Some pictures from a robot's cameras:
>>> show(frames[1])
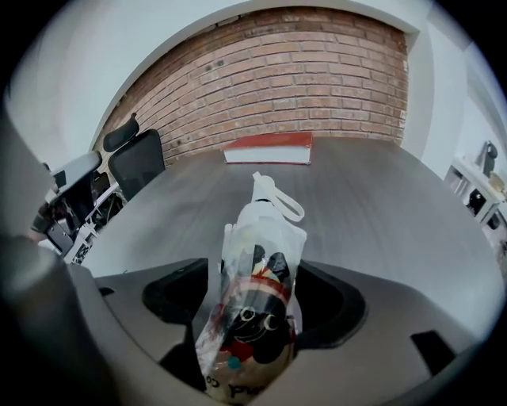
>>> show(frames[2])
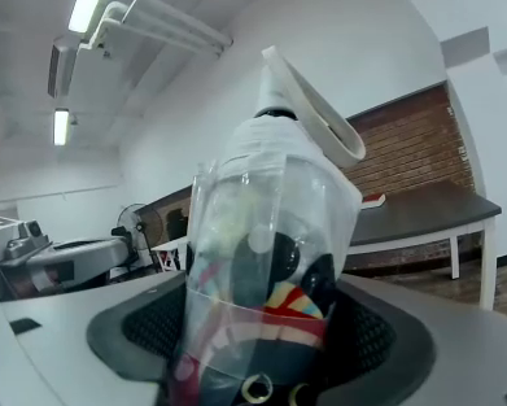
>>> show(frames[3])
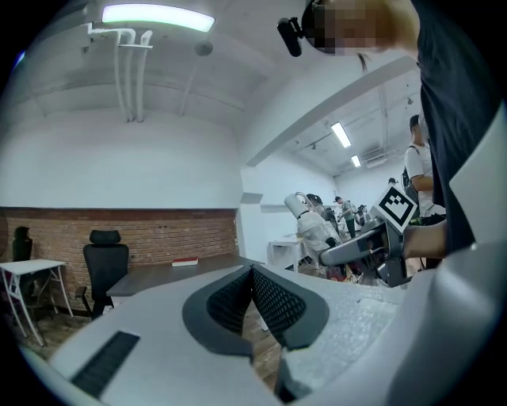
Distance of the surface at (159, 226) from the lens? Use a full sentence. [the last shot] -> Relative to the camera, the surface at (159, 226) sits at a depth of 1340 mm.
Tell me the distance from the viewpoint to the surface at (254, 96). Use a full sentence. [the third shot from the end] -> Relative to the camera, the surface at (254, 96) sits at a depth of 502 mm.
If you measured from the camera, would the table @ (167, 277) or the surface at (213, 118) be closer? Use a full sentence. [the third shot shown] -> From the camera's viewpoint, the closer of the table @ (167, 277) and the surface at (213, 118) is the table @ (167, 277).
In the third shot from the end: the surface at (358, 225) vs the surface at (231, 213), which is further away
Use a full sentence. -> For the surface at (358, 225) versus the surface at (231, 213), the deeper object is the surface at (231, 213).
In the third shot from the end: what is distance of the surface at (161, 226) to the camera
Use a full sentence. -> The camera sees the surface at (161, 226) at a depth of 228 mm.
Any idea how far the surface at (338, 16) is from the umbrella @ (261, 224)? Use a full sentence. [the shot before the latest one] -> Measured point to point, the surface at (338, 16) and the umbrella @ (261, 224) are 2044 mm apart.
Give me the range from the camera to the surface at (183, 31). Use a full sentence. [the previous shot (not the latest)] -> Relative to the camera, the surface at (183, 31) sits at a depth of 1565 mm.
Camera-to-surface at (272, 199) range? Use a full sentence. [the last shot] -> The z-distance from the camera to the surface at (272, 199) is 2435 mm.
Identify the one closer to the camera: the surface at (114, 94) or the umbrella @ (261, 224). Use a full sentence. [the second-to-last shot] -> Between the surface at (114, 94) and the umbrella @ (261, 224), the one that comes first in depth is the umbrella @ (261, 224).
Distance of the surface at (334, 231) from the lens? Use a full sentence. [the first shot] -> The surface at (334, 231) appears at a camera distance of 151 mm.
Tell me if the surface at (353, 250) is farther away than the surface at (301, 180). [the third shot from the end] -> No.
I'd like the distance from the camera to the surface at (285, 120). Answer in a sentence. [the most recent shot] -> The distance between the camera and the surface at (285, 120) comes out to 1326 mm.
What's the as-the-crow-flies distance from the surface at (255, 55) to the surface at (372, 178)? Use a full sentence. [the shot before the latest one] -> The real-world distance between the surface at (255, 55) and the surface at (372, 178) is approximately 1687 mm.
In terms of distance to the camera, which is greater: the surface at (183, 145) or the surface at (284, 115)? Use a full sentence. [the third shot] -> Checking the surface at (183, 145) against the surface at (284, 115), the farther from the camera turns out to be the surface at (183, 145).
